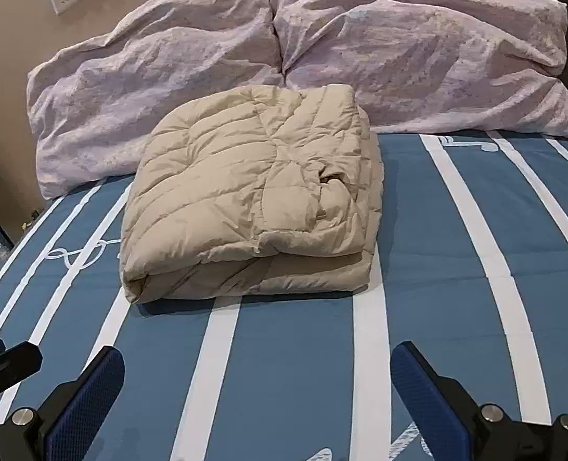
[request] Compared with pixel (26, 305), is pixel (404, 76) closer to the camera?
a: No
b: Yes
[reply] a
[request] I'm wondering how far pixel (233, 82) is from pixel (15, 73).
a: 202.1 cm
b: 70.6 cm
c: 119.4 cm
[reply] b
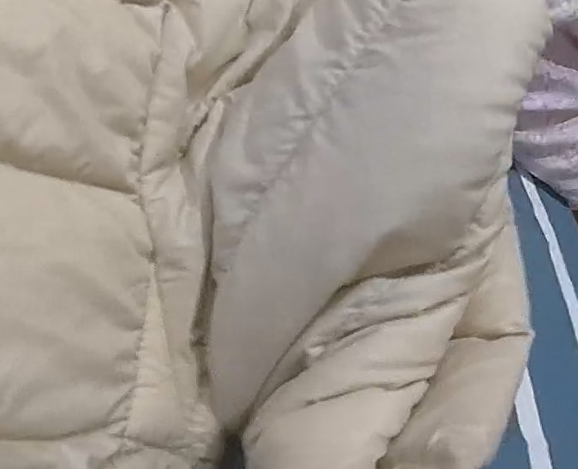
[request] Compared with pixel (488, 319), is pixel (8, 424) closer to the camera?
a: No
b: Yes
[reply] b
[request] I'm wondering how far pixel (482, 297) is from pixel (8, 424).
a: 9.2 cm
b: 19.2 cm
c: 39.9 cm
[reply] a
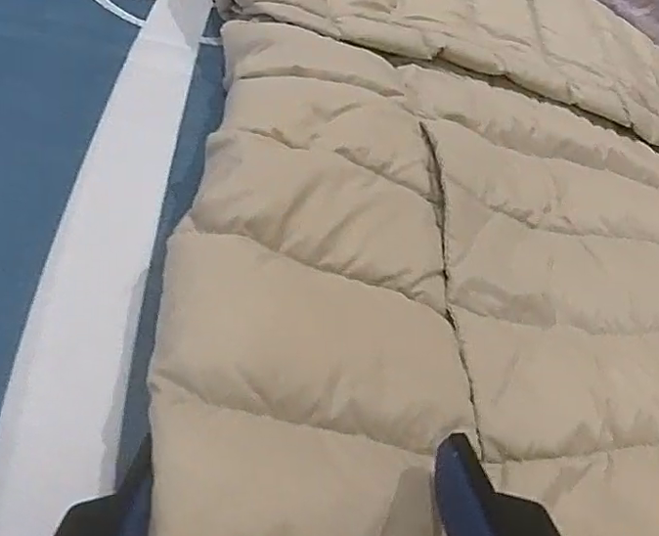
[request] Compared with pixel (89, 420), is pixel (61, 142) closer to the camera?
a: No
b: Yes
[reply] a
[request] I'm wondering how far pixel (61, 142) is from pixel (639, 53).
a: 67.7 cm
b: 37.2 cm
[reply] b
